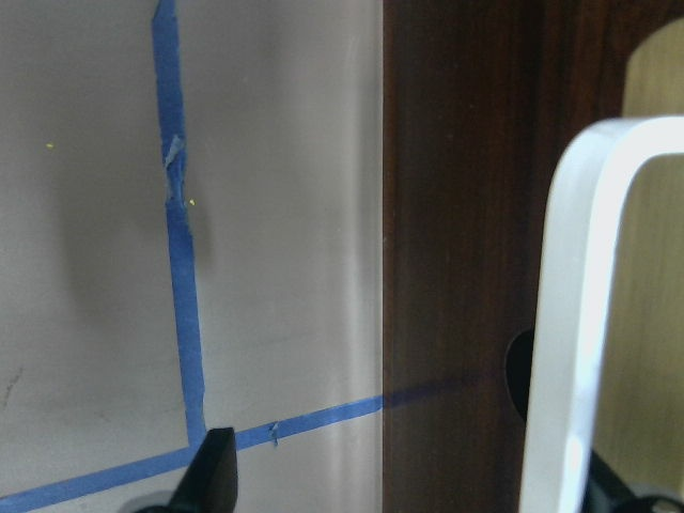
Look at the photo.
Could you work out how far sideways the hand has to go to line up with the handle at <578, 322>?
4.1 centimeters right
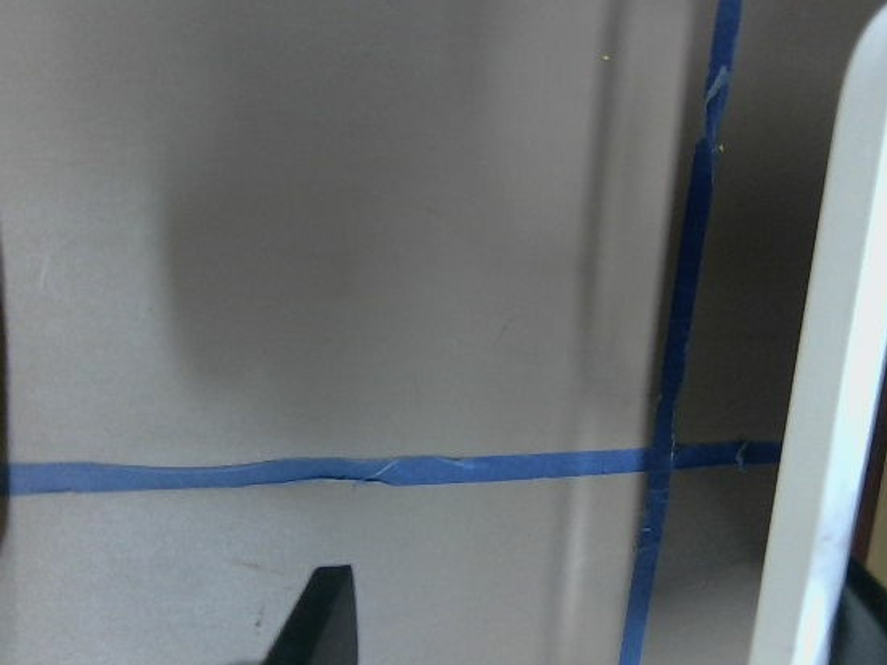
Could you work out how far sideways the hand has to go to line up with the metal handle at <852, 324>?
4.8 centimeters right
